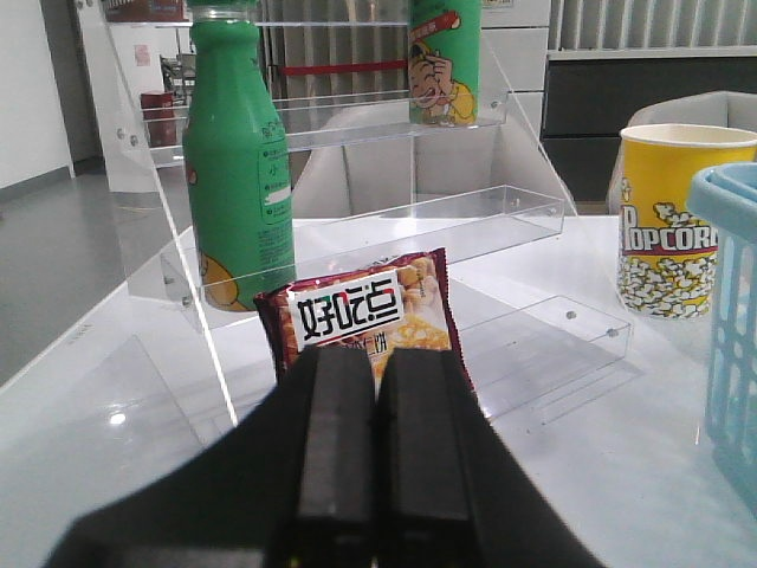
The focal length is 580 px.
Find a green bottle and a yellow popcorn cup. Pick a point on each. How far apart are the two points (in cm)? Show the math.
Green bottle: pixel (234, 136), depth ≈ 34.9 cm
Yellow popcorn cup: pixel (668, 247), depth ≈ 55.5 cm
Difference across the image ≈ 36.7 cm
Depth difference = 55.5 - 34.9 = 20.6 cm
Straight-line distance = sqrt(difference across the image^2 + depth difference^2) = sqrt(36.7^2 + 20.6^2) = 42.1 cm
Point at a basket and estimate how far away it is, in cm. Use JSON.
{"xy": [724, 189], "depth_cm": 32.2}
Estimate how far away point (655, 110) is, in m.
1.10
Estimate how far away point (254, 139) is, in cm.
35.4
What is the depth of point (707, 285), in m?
0.57
